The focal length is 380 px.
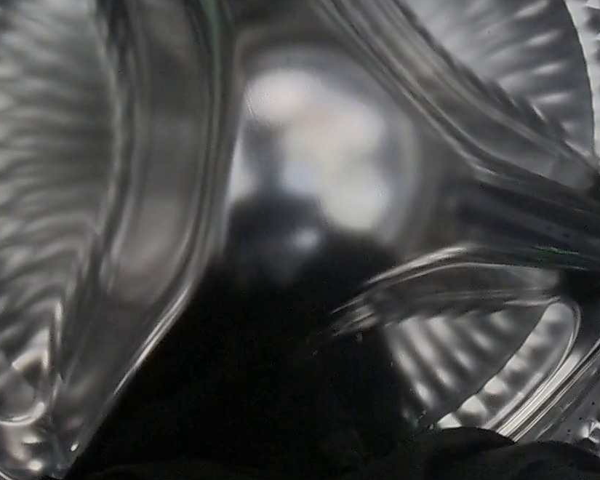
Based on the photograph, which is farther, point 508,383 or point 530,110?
point 508,383

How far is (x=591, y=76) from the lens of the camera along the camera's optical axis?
186 mm

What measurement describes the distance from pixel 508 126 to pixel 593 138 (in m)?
0.09

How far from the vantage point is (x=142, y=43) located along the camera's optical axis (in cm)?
12.0

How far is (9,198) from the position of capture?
128 millimetres

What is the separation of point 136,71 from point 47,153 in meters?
0.04

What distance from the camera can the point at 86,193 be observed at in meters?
0.13

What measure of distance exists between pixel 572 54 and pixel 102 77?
238 mm

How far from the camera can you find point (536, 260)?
180 mm

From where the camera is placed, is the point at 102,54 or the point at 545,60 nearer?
the point at 102,54

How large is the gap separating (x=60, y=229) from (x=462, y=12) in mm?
188

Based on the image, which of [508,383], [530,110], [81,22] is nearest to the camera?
[81,22]

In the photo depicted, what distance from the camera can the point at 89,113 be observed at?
4.84 inches

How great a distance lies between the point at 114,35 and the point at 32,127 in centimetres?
4.4

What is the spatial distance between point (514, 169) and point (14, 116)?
20.6cm

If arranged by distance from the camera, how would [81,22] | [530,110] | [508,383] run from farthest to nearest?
[508,383], [530,110], [81,22]

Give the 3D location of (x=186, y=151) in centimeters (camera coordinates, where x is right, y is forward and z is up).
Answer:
(-3.9, 13.0, 3.1)

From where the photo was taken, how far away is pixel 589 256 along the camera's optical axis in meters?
0.19

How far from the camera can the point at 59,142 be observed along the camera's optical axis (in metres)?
0.12

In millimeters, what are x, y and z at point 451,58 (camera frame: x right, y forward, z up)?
(60, 142, 76)

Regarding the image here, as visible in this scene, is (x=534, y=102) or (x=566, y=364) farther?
(x=566, y=364)

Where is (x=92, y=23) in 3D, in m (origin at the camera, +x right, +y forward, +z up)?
(-0.073, 0.118, 0.078)

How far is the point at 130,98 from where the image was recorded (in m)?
0.12
